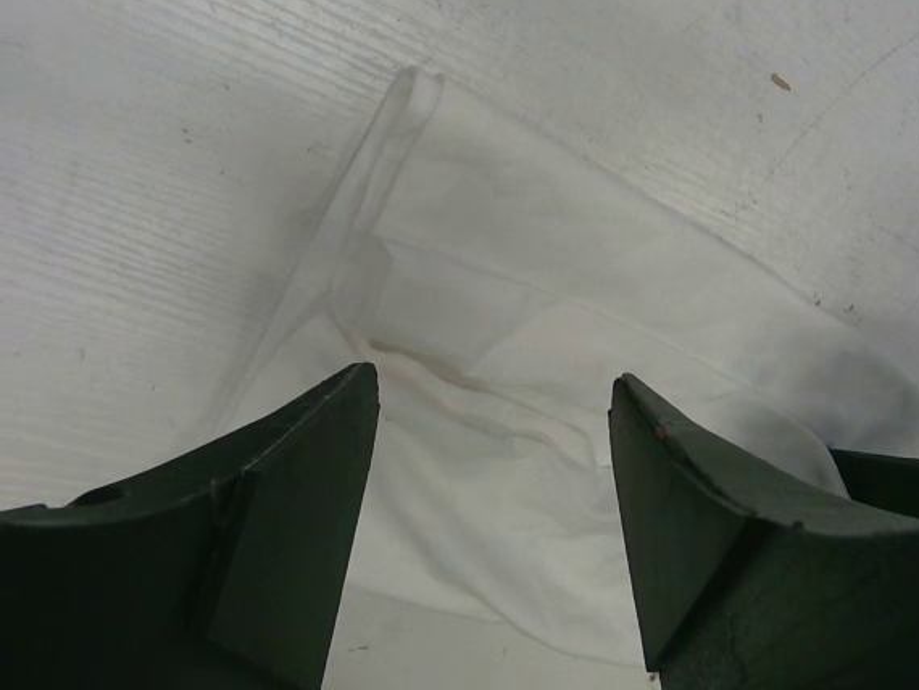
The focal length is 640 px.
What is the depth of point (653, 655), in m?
0.10
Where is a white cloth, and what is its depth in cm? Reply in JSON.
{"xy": [503, 278], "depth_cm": 25.6}
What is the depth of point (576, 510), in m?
0.31
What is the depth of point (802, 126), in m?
0.28
